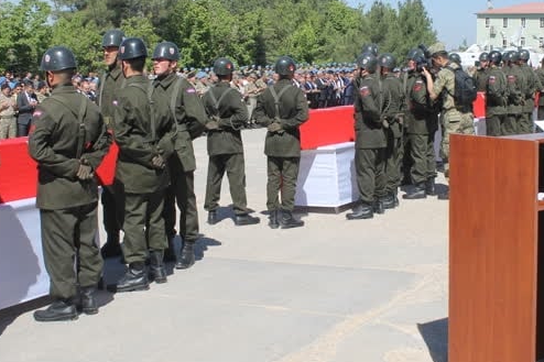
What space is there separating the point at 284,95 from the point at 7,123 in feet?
36.4

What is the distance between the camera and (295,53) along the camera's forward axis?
222 ft

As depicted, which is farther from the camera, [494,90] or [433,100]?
[494,90]

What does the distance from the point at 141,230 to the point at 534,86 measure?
10.2 m

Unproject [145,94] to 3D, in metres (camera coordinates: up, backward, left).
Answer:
(0.73, -6.53, 1.05)

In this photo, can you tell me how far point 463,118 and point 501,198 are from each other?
769 cm

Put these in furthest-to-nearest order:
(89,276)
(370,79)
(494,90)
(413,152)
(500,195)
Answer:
(494,90), (413,152), (370,79), (89,276), (500,195)

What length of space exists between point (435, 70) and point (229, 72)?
3681 millimetres

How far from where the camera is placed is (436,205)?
1043 centimetres

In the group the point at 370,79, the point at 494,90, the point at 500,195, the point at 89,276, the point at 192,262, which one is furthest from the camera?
the point at 494,90

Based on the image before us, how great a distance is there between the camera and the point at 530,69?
47.7 feet

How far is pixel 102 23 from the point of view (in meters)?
54.8

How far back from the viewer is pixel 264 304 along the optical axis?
6.20 meters

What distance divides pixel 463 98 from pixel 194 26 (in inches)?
1900

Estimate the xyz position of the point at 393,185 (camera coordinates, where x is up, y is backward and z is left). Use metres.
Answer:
(-0.06, -10.19, -1.60)

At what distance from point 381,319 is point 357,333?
1.15 feet

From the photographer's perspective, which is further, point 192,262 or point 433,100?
point 433,100

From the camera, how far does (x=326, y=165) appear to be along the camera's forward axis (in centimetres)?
989

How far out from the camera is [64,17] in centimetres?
5422

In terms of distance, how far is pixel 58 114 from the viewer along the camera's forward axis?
18.8 ft

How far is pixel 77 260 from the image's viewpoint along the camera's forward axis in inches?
248

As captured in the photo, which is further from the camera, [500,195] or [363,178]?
[363,178]

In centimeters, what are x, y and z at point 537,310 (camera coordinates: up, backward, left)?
(-80, -476, -164)
